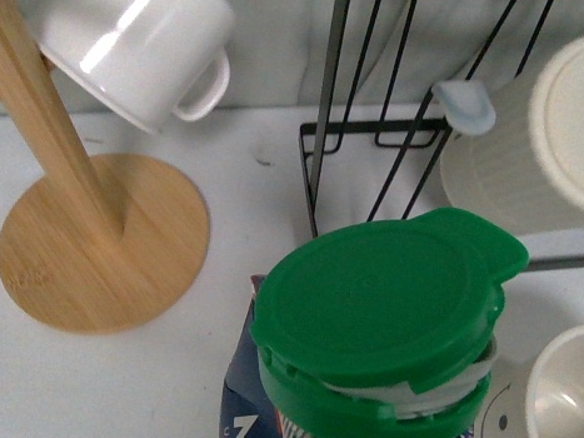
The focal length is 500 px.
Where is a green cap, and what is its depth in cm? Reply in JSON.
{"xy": [382, 303], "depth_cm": 6.3}
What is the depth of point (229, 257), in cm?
32.4
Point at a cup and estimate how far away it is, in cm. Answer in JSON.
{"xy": [134, 24], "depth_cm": 20.0}
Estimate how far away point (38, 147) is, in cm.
22.4
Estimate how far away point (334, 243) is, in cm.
7.2
